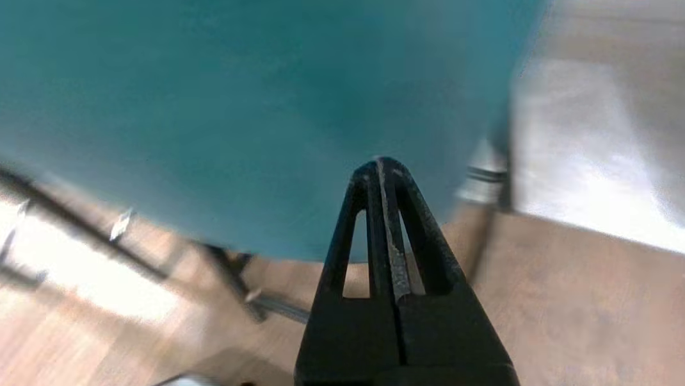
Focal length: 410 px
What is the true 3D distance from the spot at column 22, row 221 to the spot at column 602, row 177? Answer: 140.4 centimeters
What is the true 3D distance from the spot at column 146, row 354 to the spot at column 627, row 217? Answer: 96.0 centimeters
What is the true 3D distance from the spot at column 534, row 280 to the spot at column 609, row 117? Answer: 40.6 centimeters
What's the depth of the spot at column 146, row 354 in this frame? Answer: 83.9 centimeters
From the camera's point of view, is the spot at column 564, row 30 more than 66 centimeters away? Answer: yes
